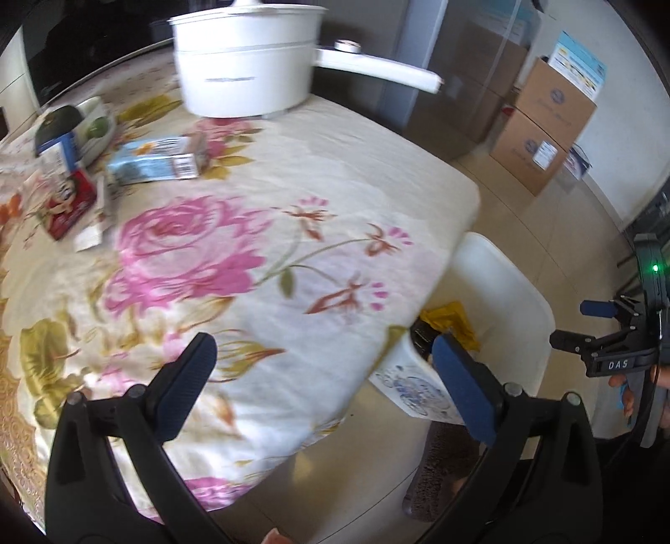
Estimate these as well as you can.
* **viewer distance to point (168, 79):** 0.36 metres
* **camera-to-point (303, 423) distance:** 0.15 metres
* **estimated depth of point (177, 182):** 0.25 metres
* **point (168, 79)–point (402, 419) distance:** 0.84 metres
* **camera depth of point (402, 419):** 0.42 metres
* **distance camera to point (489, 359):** 0.38 metres
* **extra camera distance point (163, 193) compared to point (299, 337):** 0.06 metres
